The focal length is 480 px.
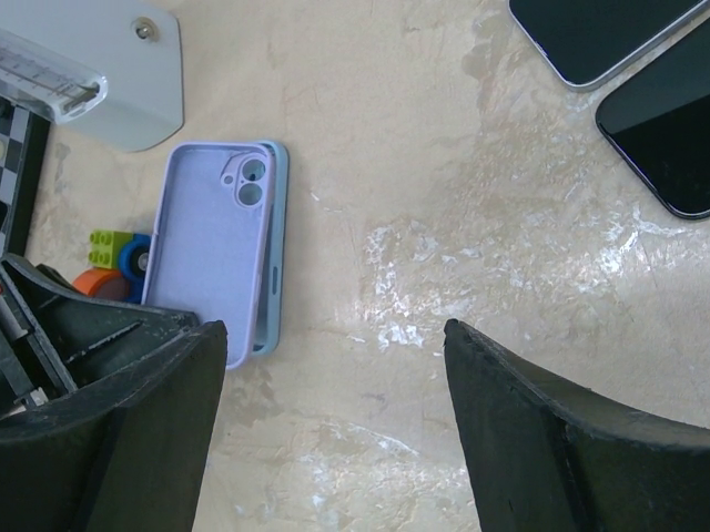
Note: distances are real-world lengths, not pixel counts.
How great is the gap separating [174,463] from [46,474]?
4.6 cm

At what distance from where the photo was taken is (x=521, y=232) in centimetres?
25.3

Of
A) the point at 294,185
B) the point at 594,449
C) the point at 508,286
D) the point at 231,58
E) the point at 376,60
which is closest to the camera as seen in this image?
the point at 594,449

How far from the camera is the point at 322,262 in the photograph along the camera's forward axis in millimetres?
319

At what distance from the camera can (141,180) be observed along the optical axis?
0.430m

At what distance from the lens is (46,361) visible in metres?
0.270

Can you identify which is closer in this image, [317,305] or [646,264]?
[646,264]

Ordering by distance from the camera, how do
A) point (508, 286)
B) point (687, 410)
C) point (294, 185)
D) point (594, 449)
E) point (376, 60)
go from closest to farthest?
point (594, 449) → point (687, 410) → point (508, 286) → point (376, 60) → point (294, 185)

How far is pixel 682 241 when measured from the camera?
0.217 metres

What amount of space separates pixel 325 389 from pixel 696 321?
0.668 feet

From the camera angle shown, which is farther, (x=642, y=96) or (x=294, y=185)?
(x=294, y=185)

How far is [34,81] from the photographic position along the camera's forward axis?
0.343m

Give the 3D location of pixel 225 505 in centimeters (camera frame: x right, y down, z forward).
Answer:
(-9.8, 18.2, 35.6)

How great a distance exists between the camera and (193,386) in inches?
4.44

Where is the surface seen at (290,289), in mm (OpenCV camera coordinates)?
(-45, 17, 332)

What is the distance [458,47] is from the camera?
0.276 metres

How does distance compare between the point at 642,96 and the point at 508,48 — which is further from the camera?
the point at 508,48

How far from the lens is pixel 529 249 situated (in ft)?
0.822

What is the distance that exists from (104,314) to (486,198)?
237 millimetres

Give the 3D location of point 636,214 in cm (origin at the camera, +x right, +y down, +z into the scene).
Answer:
(13.0, -2.4, 22.7)

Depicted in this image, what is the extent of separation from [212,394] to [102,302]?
7.90 inches

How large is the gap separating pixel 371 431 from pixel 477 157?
0.567 feet

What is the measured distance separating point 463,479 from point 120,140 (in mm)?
377
